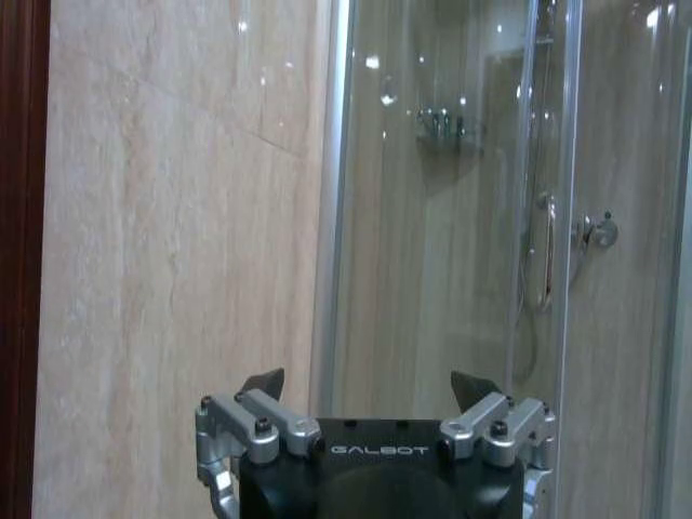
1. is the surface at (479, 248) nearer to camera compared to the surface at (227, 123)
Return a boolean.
false
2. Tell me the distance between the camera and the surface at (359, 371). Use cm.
74.4 centimeters
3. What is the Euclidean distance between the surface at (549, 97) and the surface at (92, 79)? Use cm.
66.4 centimeters
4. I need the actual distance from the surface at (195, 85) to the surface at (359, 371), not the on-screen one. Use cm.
49.8 centimeters
